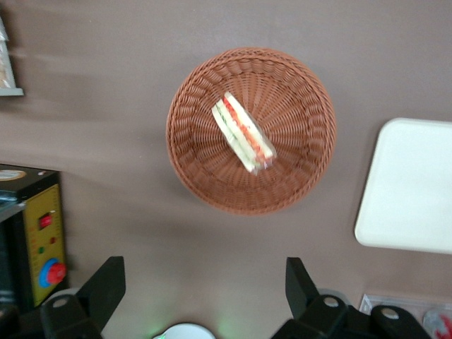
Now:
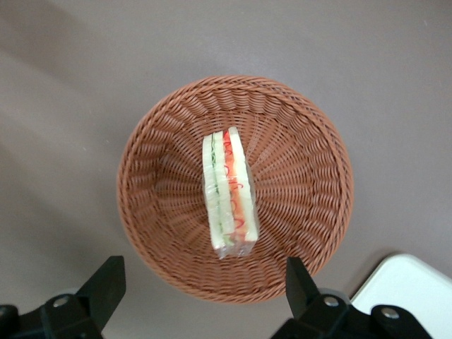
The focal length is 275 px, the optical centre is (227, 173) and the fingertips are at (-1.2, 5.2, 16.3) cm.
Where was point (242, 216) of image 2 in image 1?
[257, 144]
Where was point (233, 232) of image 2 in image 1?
[256, 156]
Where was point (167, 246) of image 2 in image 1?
[224, 193]
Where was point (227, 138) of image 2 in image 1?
[226, 101]
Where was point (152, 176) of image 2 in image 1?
[191, 152]
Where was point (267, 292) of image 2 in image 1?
[302, 189]
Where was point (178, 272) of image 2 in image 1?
[239, 205]
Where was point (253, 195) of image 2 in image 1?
[259, 129]
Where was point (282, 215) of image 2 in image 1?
[289, 134]
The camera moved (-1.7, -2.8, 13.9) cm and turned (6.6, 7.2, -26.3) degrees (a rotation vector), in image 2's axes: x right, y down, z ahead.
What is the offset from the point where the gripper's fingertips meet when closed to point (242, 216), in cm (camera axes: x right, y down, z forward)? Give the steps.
Match in image 1: (257, 144)
Lens distortion: small
Corrected for the turn = (257, 144) rotated by (-6.6, -7.2, 26.3) degrees = (226, 183)
Disparity in y = 183 − 216 = -33 px
Pixels from centre = 183 − 173 = 10 px
Depth = (focal length × move down − pixels from centre × move ahead) ÷ disparity = (275 × (-2.8) − 10 × 13.9) ÷ (-33) = (-770 − 139) ÷ (-33) = -909 ÷ (-33) = 27.5 cm
Right of the camera = (x − centre x) × depth ÷ focal length = (242 − 227) × 27.5 ÷ 275 = 1.5 cm
Down from the camera = (y − centre y) × depth ÷ focal length = (216 − 173) × 27.5 ÷ 275 = 4.3 cm
From the fingertips = (right, down, depth) − fingertips = (1.5, 4.3, 27.5) − (-1.2, 5.2, 16.3) = (2.7, -0.9, 11.2) cm
Between the fingers? no
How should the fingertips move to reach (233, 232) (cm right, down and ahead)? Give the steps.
Match in image 1: (256, 156)
Lens distortion: small
Corrected for the turn = (256, 156) rotated by (-6.6, -7.2, 26.3) degrees = (220, 193)
Disparity in y = 193 − 232 = -39 px
Pixels from centre = 193 − 173 = 20 px
Depth = (focal length × move down − pixels from centre × move ahead) ÷ disparity = (275 × (-2.8) − 20 × 13.9) ÷ (-39) = (-770 − 278) ÷ (-39) = -1048 ÷ (-39) = 26.9 cm
Right of the camera = (x − centre x) × depth ÷ focal length = (233 − 227) × 26.9 ÷ 275 = 0.6 cm
Down from the camera = (y − centre y) × depth ÷ focal length = (232 − 173) × 26.9 ÷ 275 = 5.8 cm
From the fingertips = (right, down, depth) − fingertips = (0.6, 5.8, 26.9) − (-1.2, 5.2, 16.3) = (1.8, 0.6, 10.6) cm
Between the fingers? no
